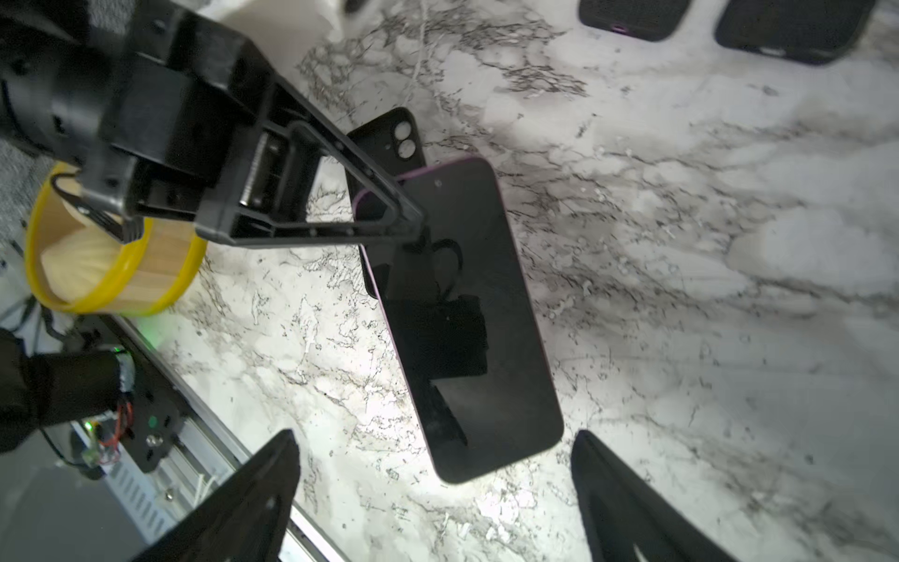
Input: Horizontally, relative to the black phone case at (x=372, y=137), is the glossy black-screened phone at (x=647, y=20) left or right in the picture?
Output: Right.
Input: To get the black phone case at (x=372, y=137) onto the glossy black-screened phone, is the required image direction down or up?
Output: Up.
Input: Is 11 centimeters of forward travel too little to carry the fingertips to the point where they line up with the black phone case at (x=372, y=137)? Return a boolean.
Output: True
